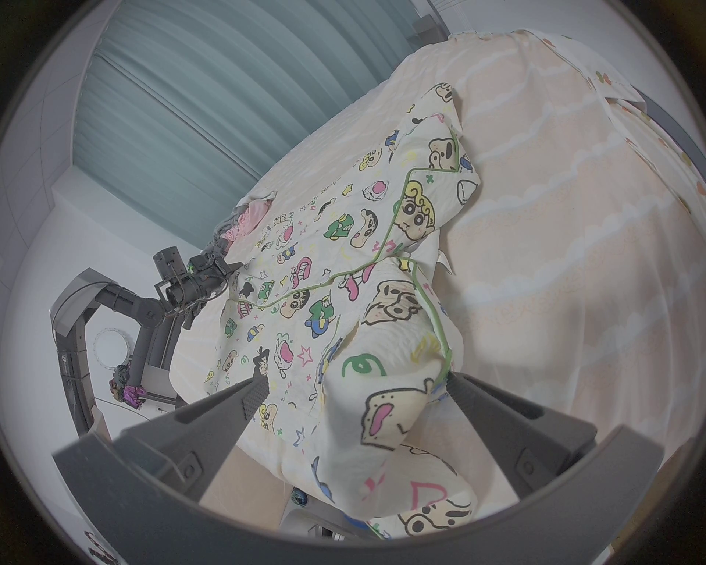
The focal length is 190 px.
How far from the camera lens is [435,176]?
0.465 ft

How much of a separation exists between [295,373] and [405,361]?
160 millimetres

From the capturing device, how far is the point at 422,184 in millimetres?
142

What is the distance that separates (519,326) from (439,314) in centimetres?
6.1

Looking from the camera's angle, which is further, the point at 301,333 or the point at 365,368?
the point at 301,333

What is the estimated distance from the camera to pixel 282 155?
1323 mm

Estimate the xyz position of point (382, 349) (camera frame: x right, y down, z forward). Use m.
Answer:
(0.015, 0.033, 0.091)

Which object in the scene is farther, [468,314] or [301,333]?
[301,333]

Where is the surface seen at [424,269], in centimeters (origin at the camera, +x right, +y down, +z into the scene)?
(5.8, -1.1, 14.7)

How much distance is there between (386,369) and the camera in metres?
0.082

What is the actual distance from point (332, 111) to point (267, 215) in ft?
3.650

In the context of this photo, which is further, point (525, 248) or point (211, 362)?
point (211, 362)

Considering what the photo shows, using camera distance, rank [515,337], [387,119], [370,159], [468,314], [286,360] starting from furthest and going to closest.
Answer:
[387,119] → [370,159] → [286,360] → [468,314] → [515,337]

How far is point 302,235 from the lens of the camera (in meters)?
0.321

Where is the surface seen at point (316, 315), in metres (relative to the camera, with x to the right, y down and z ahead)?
(-0.041, 0.037, 0.213)

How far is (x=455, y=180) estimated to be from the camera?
142mm

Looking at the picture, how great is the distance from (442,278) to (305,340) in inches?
6.31

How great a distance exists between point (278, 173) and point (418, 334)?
1.092 metres

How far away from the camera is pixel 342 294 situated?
187 mm

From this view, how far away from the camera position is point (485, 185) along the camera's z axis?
152 mm

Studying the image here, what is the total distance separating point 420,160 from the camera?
0.155 m

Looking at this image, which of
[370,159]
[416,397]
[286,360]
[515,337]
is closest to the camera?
[416,397]

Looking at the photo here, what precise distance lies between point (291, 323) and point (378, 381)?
0.187 meters
